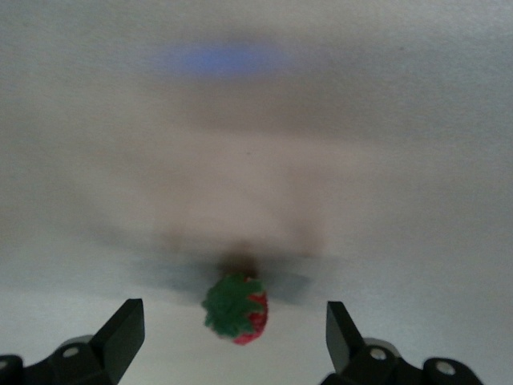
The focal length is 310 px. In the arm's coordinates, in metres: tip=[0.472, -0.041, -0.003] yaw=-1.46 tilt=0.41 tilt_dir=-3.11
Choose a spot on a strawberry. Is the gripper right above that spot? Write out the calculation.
Strawberry: pixel (236, 302)
Going straight down, the gripper lands at: (238, 306)
Gap right in the picture ~ 0.000 m
Gap up in the picture ~ 0.016 m
Picture right, in the arm's axes = (cos(yaw), sin(yaw)) = (cos(-1.46), sin(-1.46)) = (0.111, -0.994)
Picture up, in the arm's axes = (-sin(yaw), cos(yaw)) = (0.994, 0.111)
Move = gap right * picture right + gap up * picture up = 0.000 * (0.111, -0.994) + 0.016 * (0.994, 0.111) = (0.016, 0.002) m
Goal = tip + move = (0.472, -0.041) + (0.016, 0.002) = (0.488, -0.039) m
Length of the move = sqrt(0.016**2 + 0.002**2) = 0.016 m
Lined up (within 0.02 m)? 0.016 < 0.02, so yes
